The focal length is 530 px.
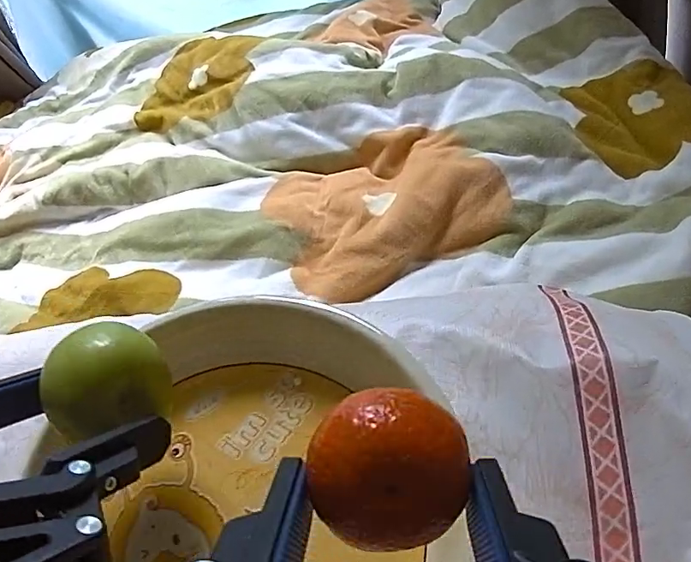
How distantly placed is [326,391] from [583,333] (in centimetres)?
11.6

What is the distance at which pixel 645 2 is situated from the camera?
928mm

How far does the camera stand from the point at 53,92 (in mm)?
1139

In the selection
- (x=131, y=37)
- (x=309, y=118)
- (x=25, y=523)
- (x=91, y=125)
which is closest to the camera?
(x=25, y=523)

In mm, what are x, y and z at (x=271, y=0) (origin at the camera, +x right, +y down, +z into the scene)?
(-207, -748, 1244)

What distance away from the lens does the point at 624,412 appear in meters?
0.183

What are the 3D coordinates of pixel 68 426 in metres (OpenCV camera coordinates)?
(-0.104, 0.050, 0.169)

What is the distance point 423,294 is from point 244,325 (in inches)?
11.47

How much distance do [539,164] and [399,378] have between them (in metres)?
0.436

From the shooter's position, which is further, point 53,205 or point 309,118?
point 53,205

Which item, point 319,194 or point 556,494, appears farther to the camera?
point 319,194

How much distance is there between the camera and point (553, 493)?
0.175 meters

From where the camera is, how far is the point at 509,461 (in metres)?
0.189

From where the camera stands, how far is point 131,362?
0.176m

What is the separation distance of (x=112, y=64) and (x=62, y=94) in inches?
7.83

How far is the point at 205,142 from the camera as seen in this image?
2.436 feet

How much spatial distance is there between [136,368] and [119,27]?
1.485m

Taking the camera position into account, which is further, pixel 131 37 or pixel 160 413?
pixel 131 37

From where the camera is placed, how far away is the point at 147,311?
1.789ft

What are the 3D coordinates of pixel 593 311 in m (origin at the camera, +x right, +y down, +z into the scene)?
(0.119, 0.013, 0.233)

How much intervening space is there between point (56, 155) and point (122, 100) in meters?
0.163

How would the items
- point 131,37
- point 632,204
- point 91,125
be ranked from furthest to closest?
point 131,37
point 91,125
point 632,204

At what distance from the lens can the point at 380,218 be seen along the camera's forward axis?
1.805 ft
